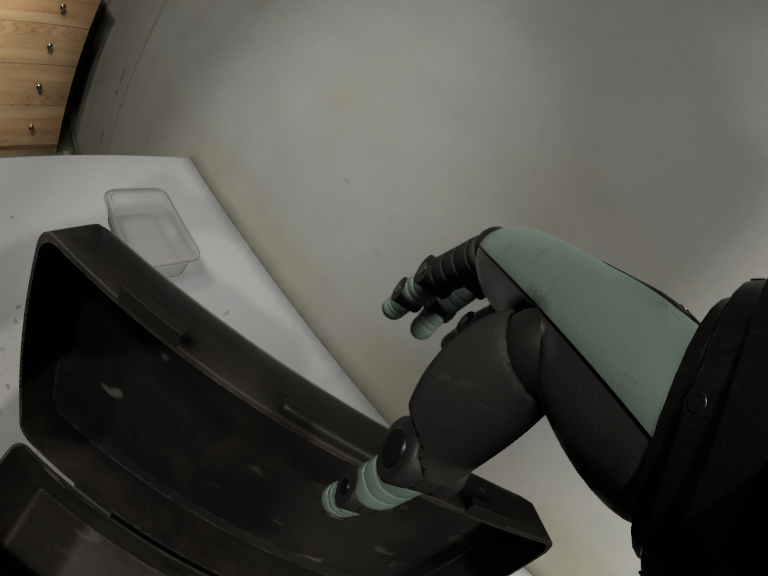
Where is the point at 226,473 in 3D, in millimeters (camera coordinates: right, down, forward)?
(-123, 145, 240)

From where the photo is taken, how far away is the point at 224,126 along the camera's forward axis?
2.459 feet

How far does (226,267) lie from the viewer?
672 millimetres

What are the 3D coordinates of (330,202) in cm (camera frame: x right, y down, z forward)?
(-9.6, -15.4, 63.4)

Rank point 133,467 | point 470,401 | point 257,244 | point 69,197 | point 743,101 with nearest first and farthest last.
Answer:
point 470,401
point 133,467
point 743,101
point 69,197
point 257,244

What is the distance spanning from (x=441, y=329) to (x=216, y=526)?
0.43 metres

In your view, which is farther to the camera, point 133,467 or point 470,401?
point 133,467

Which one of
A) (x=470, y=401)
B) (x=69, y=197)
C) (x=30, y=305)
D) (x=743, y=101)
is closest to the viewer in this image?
(x=470, y=401)

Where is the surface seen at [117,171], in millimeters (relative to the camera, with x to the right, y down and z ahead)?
(-591, -259, 624)

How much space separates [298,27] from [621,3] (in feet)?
1.98

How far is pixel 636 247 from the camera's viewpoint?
406mm

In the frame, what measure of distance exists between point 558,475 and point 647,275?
35.5 cm

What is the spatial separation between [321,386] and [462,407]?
582mm

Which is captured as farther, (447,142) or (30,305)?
(447,142)

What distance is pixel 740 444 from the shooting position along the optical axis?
0.02 metres

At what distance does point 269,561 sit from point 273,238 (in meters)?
0.59

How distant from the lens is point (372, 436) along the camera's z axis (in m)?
0.20

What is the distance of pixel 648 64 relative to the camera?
340 mm

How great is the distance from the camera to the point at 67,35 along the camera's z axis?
91.8 centimetres

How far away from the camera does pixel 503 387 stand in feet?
0.23

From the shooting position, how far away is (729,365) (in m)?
0.03

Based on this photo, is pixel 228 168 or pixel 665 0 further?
pixel 228 168

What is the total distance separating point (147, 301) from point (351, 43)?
24.05 inches
